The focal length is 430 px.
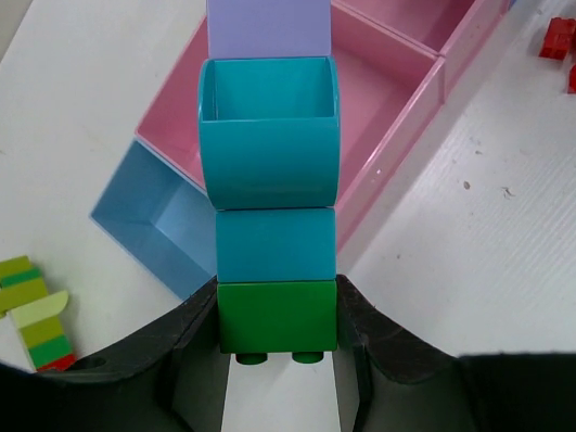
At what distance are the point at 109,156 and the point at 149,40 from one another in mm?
118

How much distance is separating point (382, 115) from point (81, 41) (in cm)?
32.6

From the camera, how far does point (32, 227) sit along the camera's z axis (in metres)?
0.45

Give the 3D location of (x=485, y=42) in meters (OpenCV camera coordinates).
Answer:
(0.143, -0.125, 0.307)

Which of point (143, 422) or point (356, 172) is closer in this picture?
point (143, 422)

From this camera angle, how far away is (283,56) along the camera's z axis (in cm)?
11.0

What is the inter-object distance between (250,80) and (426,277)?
0.24 metres

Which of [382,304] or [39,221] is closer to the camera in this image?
[382,304]

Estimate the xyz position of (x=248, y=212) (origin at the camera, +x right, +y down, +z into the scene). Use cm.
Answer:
(-1.0, -0.1, 10.9)

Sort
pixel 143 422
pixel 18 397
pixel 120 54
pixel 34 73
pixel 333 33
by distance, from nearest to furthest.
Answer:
1. pixel 18 397
2. pixel 143 422
3. pixel 333 33
4. pixel 120 54
5. pixel 34 73

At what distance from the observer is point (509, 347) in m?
0.28

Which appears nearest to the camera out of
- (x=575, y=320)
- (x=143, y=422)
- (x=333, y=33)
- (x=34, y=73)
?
(x=143, y=422)

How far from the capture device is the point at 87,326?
413 mm

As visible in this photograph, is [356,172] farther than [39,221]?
No

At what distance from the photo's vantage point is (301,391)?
1.085 feet

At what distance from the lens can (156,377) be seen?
0.07 m

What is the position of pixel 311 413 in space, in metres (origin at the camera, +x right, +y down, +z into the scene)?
(0.019, 0.155, 0.326)

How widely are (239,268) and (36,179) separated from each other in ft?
1.41

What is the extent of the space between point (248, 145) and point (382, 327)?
0.164 ft

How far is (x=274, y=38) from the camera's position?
0.11 m

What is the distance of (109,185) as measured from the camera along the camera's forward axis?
0.33m

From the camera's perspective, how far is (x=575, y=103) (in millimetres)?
282

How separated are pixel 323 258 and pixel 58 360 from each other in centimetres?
37.2
